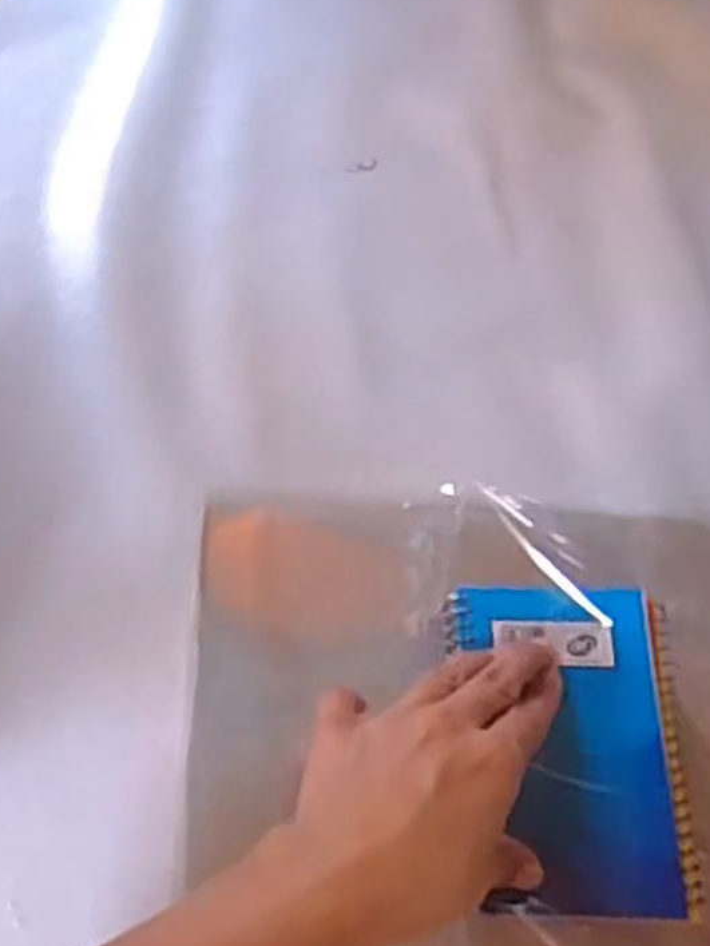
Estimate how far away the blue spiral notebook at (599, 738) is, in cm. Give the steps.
Edge pixels: (543, 585), (597, 919)
Physical span ≈ 14.0 cm
Apparent span = √((597 − 543)² + (919 − 585)²) = 338 px
Focal length ≈ 1050 px
Distance = focal length × physical span / apparent span = 1050 × 14.0 / 338 = 43.5 cm
